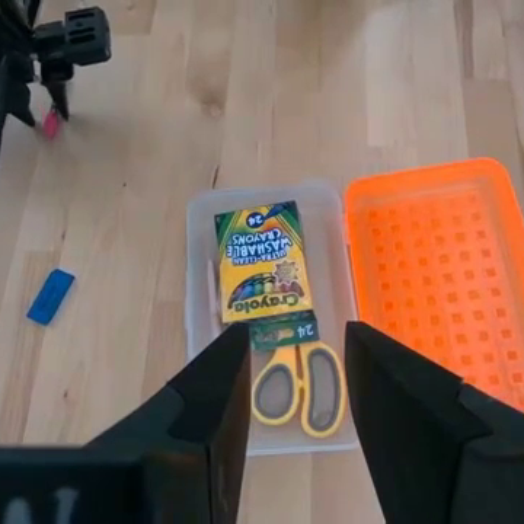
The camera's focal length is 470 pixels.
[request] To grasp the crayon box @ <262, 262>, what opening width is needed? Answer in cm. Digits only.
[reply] 6.9
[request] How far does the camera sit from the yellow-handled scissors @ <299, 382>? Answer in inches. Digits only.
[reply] 14.7
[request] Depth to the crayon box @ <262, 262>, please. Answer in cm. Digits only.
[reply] 37.8
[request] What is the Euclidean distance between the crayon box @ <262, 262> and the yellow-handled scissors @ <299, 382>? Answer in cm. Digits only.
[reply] 9.9
